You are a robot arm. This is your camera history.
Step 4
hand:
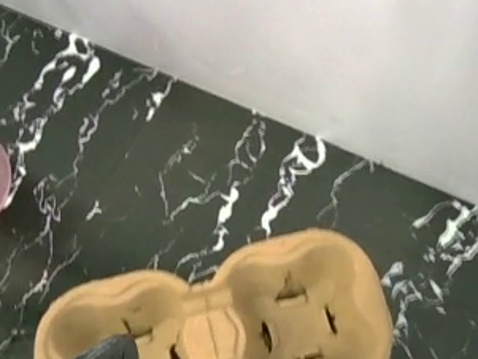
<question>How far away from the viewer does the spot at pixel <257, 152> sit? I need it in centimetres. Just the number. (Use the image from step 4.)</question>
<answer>51</answer>
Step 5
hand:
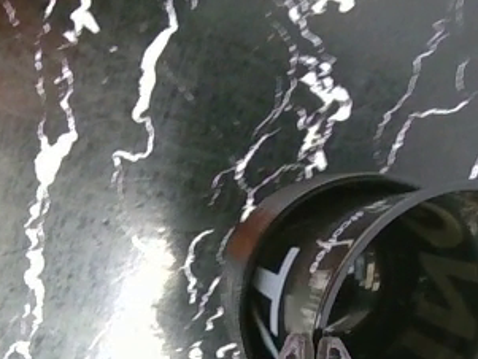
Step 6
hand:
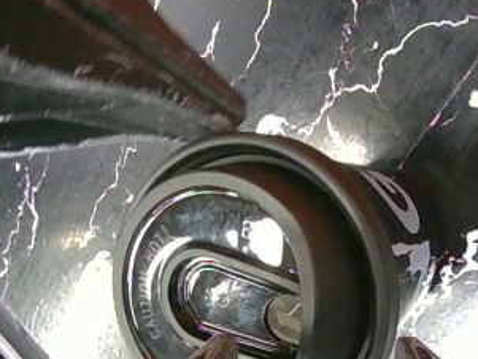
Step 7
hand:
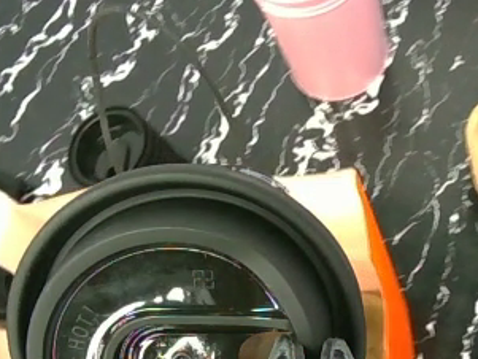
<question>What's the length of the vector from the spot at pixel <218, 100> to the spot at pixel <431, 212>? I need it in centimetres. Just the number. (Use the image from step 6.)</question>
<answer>11</answer>
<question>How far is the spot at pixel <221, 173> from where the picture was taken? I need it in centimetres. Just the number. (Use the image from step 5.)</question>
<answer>34</answer>
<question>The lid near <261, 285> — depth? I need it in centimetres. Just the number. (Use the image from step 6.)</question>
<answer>16</answer>
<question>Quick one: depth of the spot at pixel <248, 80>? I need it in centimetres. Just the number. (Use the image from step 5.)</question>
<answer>34</answer>
